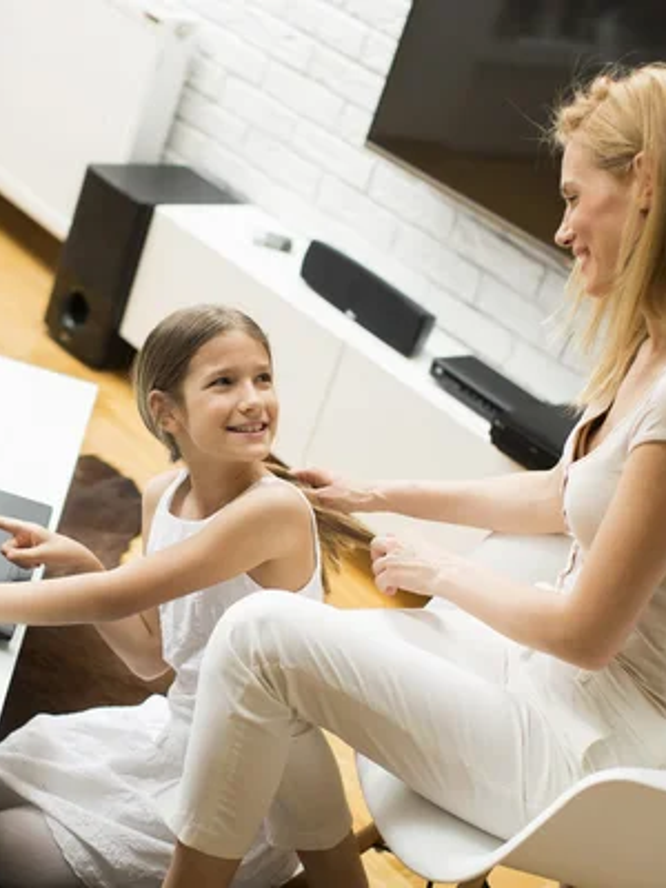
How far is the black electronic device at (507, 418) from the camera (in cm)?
300.8
